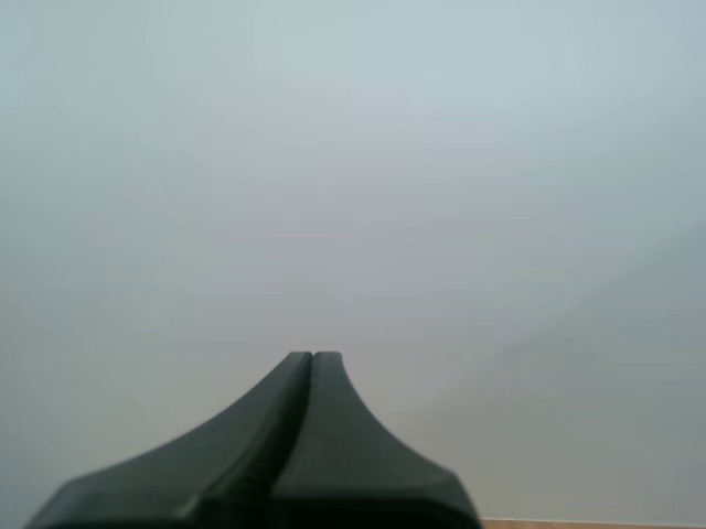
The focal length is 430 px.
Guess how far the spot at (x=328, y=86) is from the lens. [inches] ~18.3 inches
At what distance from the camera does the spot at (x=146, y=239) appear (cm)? ~49.4 centimetres
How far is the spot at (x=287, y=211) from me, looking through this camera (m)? ~0.486 metres
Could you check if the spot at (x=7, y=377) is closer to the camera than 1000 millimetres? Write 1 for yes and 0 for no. 1
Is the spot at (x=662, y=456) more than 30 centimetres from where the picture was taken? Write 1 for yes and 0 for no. 1
